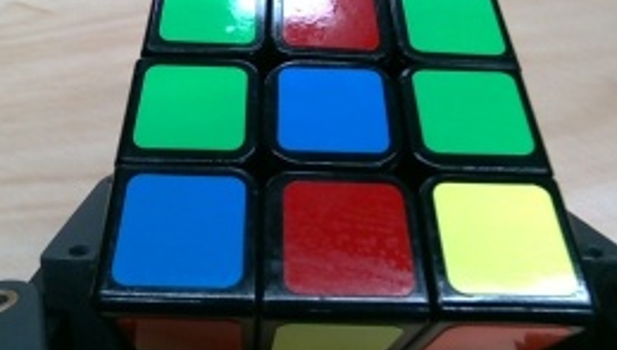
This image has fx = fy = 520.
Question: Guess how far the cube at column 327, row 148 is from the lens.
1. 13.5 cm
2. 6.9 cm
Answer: 2.

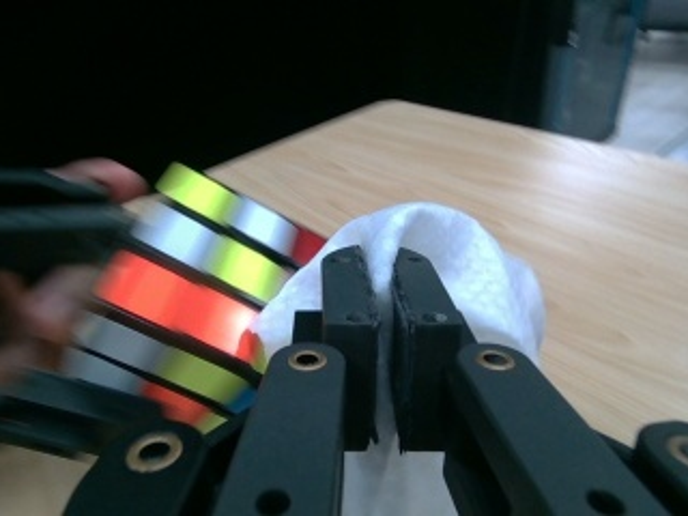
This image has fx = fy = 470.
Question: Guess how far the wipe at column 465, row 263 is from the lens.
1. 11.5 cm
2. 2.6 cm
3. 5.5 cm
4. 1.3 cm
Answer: 1.

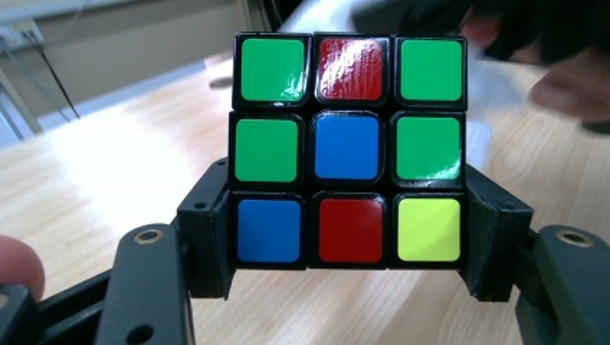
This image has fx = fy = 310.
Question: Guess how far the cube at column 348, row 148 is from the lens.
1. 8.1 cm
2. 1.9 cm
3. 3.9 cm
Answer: 1.

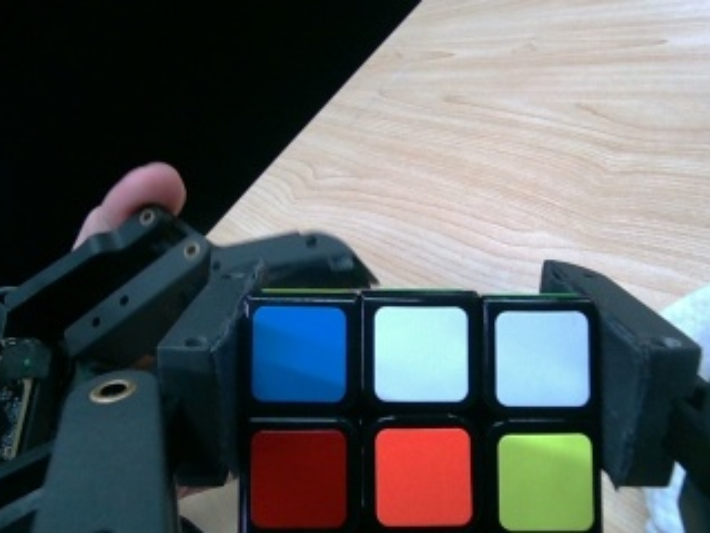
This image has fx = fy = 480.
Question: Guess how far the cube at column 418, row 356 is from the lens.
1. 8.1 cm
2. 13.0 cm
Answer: 1.

